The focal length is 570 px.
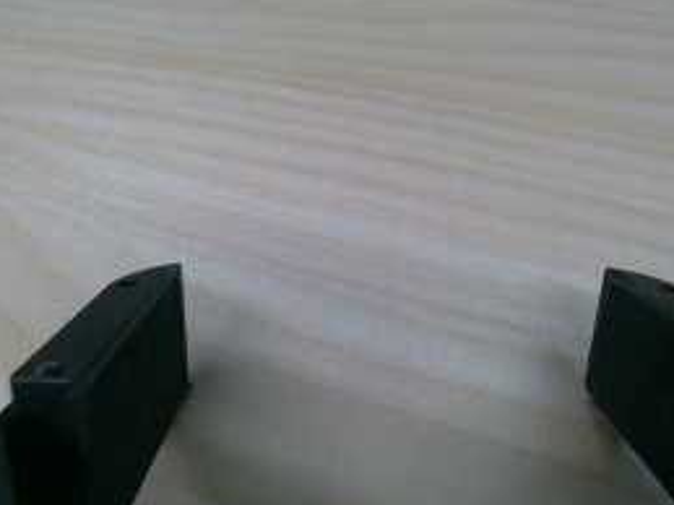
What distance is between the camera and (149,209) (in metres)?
0.122

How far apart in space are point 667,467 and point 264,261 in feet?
0.250

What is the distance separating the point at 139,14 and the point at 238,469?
0.124 metres

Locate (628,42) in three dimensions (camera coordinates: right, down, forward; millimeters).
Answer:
(77, -55, 150)

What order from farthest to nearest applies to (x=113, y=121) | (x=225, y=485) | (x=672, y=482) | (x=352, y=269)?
1. (x=113, y=121)
2. (x=352, y=269)
3. (x=225, y=485)
4. (x=672, y=482)

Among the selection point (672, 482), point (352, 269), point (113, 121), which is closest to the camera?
point (672, 482)

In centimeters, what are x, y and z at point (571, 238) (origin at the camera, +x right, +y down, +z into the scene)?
(4.9, -0.3, 11.9)

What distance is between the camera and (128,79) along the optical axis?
0.467 feet

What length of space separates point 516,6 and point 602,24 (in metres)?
0.023

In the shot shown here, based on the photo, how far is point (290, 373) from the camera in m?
0.104

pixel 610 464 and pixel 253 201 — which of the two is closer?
pixel 610 464

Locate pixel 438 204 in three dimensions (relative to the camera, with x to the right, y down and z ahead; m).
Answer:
(0.022, -0.010, 0.123)

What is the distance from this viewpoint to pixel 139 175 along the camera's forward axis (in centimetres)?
12.7

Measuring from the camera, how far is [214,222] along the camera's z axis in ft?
0.395

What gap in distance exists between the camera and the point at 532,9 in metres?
0.157

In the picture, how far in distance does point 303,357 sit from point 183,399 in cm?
2.3

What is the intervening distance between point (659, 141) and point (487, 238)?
0.169ft

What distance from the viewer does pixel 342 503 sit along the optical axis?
0.303 feet

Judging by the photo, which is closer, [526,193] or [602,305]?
[602,305]

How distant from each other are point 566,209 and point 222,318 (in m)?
0.076

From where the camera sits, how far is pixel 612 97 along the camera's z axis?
0.140 m

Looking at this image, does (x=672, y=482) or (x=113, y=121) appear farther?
(x=113, y=121)

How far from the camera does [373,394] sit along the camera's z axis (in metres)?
0.102
